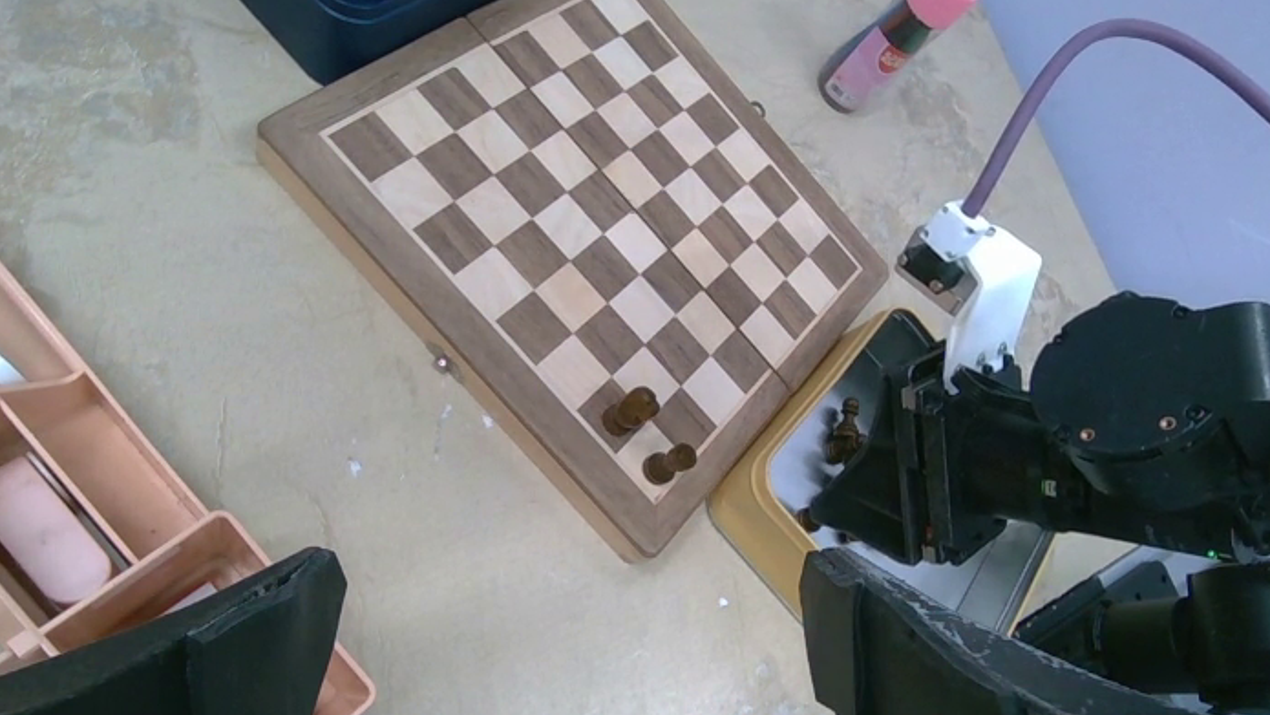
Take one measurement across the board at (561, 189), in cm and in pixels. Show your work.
Actual size ≈ 28.5 cm
Edges: (425, 38), (768, 418)
Size in pixels = √((768 − 425)² + (418 − 38)²) = 512 px
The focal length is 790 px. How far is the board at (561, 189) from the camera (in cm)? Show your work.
Depth = focal length × actual size / size in pixels = 790 × 28.5 / 512 = 44.0 cm
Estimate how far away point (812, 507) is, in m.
0.443
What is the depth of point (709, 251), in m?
0.475
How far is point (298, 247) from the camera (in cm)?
39.0
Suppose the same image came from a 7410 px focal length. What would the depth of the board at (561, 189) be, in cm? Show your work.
Depth = focal length × actual size / size in pixels = 7410 × 28.5 / 512 = 412.5 cm
